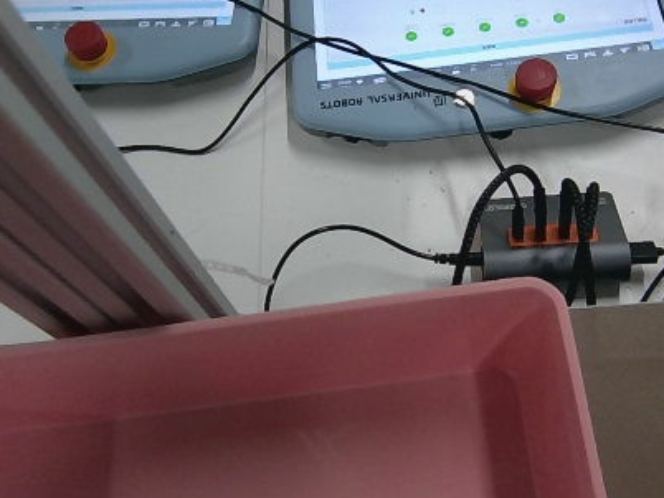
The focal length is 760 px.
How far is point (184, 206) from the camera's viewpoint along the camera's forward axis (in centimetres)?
57.7

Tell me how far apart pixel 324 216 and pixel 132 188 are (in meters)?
0.307

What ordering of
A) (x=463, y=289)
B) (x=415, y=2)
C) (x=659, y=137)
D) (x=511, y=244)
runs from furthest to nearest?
(x=415, y=2), (x=659, y=137), (x=511, y=244), (x=463, y=289)

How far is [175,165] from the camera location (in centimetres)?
59.3

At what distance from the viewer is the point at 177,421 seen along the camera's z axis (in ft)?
1.283

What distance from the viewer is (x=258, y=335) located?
12.19 inches

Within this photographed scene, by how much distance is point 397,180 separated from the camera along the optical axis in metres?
0.560

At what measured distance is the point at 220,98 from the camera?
61.2 cm

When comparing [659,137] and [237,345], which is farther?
[659,137]

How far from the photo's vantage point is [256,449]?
0.381m

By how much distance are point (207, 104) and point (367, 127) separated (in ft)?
0.466

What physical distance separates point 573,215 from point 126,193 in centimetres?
33.2

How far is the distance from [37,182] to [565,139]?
1.415 ft

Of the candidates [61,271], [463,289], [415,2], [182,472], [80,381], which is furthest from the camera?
[415,2]

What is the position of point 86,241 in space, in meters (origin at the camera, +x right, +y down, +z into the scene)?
(-0.076, -0.002, 0.244)

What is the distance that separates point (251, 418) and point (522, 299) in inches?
6.25

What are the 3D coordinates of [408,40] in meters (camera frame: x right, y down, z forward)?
(0.058, -0.159, 0.573)

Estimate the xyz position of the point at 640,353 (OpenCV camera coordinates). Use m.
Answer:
(0.155, 0.053, 0.377)

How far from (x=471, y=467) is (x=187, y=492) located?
0.136 meters

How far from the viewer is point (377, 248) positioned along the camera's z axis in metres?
0.540

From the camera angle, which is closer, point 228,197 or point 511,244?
point 511,244

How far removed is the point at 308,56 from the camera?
0.579 meters

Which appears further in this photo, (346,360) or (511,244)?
(511,244)
